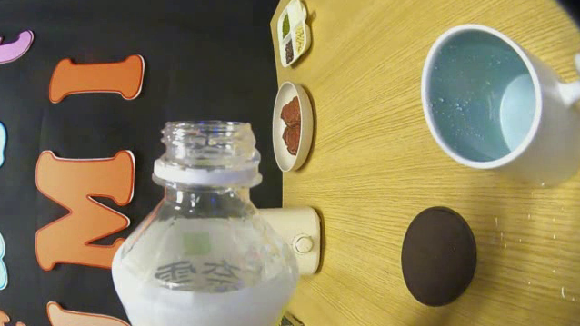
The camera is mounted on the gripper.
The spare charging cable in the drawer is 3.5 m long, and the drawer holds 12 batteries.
<question>Give me the depth of the bottle at 204,293. Round it.</question>
<answer>7 cm.</answer>
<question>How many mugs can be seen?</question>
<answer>One</answer>
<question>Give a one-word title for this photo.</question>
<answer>Tabletop</answer>
<question>distance from camera to the spot at pixel 241,228? Round it.</question>
<answer>8 cm.</answer>
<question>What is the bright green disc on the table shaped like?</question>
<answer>It's round, but dark brown, not green</answer>
<question>Would you say the spot at pixel 25,63 sits under 28 cm away from the camera?</question>
<answer>No.</answer>
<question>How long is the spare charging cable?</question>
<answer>3.5 m</answer>
<question>Depth to the spot at pixel 212,280, please. Round it.</question>
<answer>7 cm.</answer>
